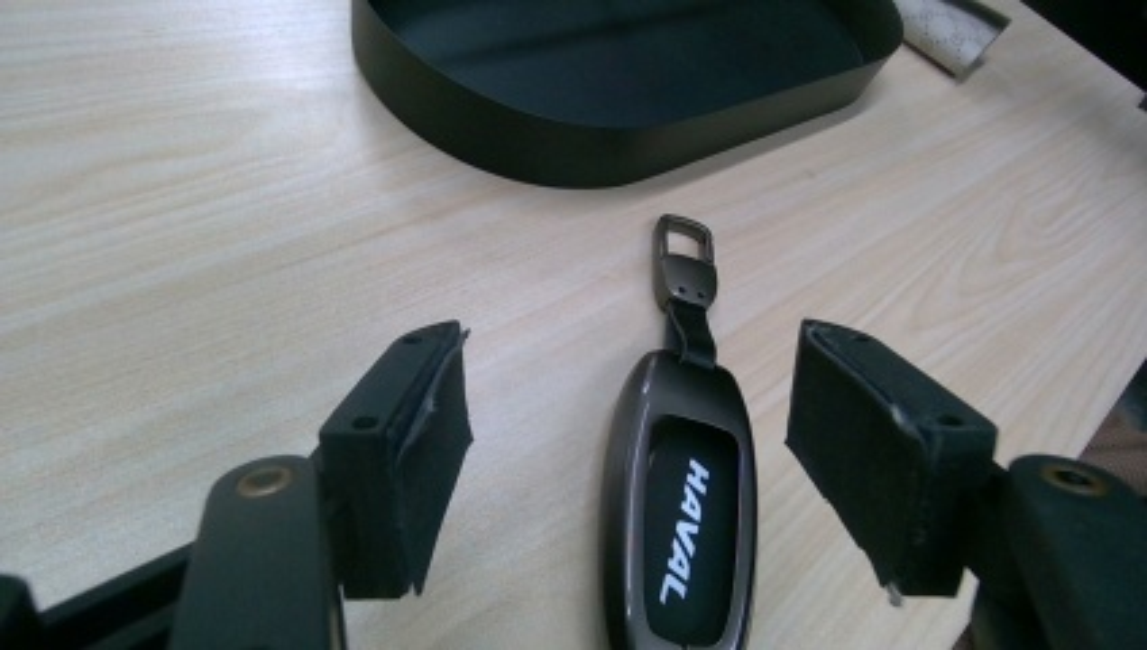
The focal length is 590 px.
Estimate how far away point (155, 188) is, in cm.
16.8
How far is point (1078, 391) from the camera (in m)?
0.239
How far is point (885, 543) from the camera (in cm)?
7.6
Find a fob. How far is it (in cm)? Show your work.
Position in the image: (680, 491)
Edge pixels: (610, 433), (750, 433)
Span in the image = 750 - 610 = 140 px
Actual span ≈ 3.8 cm
Distance = focal length × actual span / span in the image = 590 × 3.8 / 140 = 16.0 cm
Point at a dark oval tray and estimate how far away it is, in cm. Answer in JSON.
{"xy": [580, 93], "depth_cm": 24.7}
